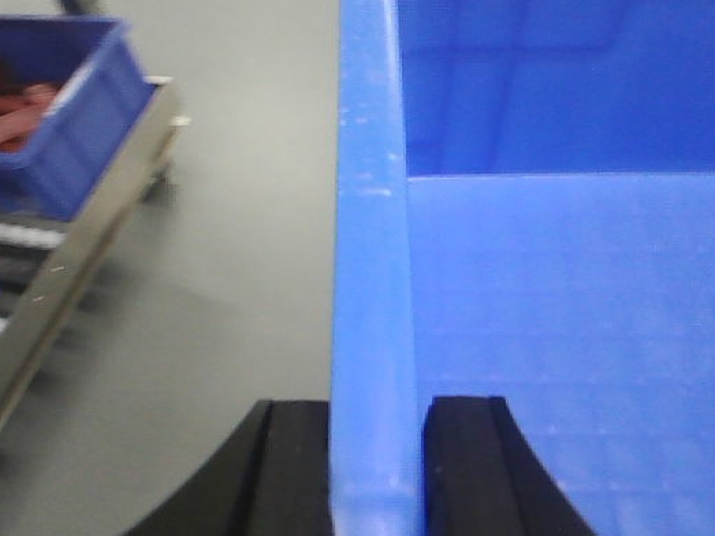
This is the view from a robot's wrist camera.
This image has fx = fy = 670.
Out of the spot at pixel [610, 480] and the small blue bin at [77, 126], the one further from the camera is the small blue bin at [77, 126].
